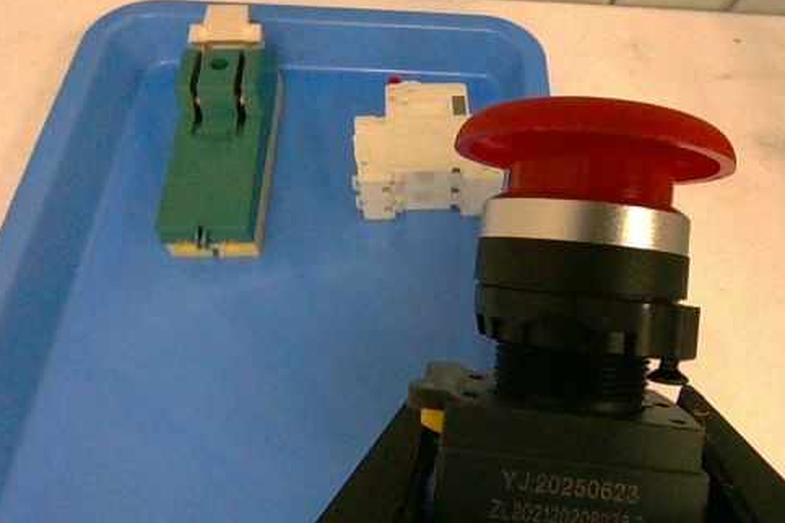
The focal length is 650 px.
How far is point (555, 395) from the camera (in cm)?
7.9
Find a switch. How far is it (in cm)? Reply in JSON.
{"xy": [218, 150], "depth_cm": 31.9}
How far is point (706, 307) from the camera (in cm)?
34.4
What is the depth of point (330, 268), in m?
0.326
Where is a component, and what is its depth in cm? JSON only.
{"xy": [408, 156], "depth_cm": 32.1}
